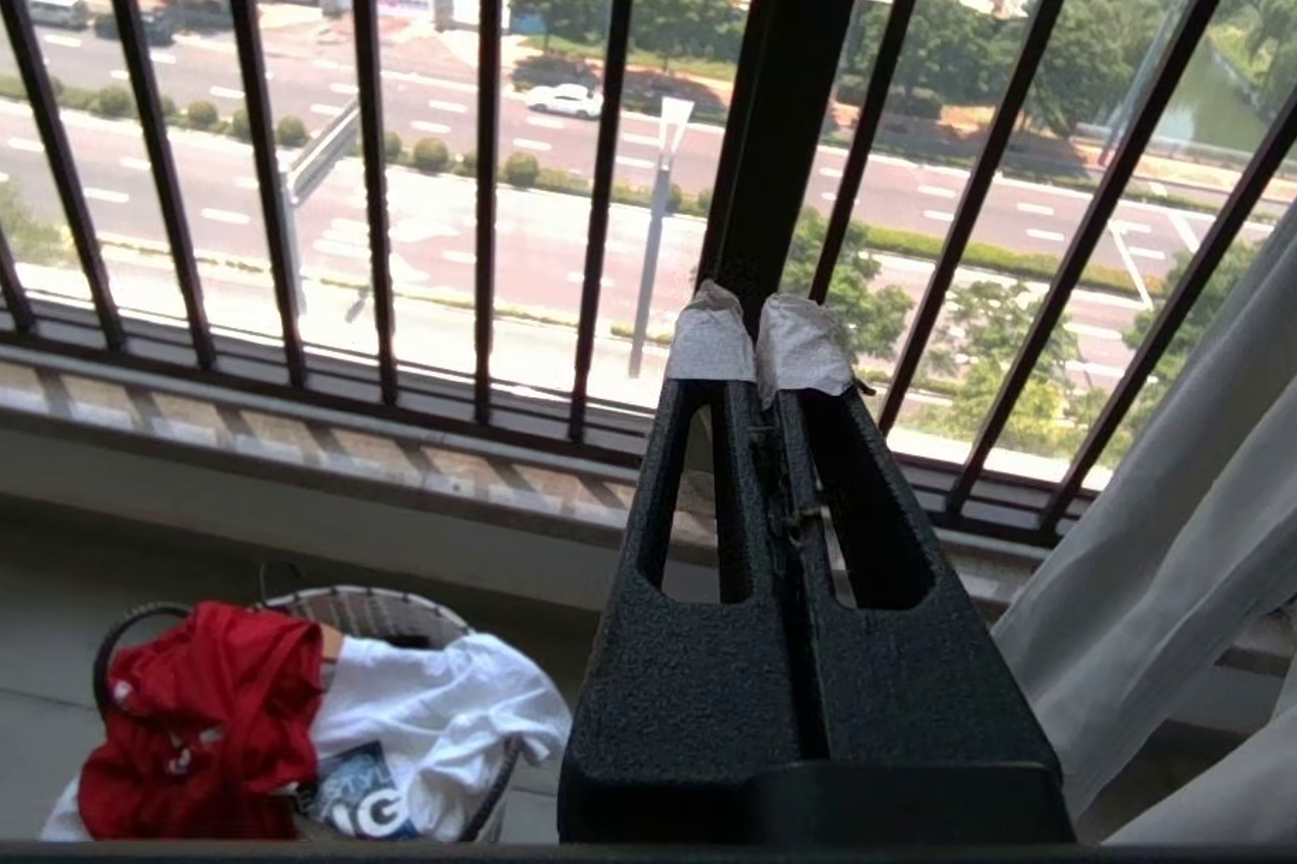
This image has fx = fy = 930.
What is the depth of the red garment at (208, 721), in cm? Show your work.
Actual size ≈ 17.9 cm
Opposite edges: (105, 721), (311, 721)
Size in pixels = 311 - 105 = 206 px
Depth = focal length * actual size / size in pixels = 930 * 17.9 / 206 = 80.8 cm
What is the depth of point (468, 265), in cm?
110.1
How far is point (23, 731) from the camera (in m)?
1.139
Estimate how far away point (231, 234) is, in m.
1.115
